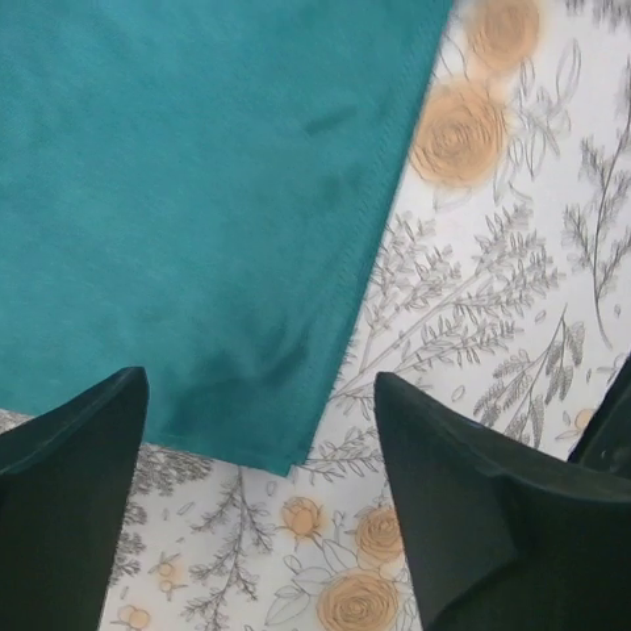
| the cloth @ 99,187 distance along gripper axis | 0.082 metres. |
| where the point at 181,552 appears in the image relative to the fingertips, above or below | Below. |
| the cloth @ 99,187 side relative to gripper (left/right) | Left. |
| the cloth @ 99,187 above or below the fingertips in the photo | Above. |
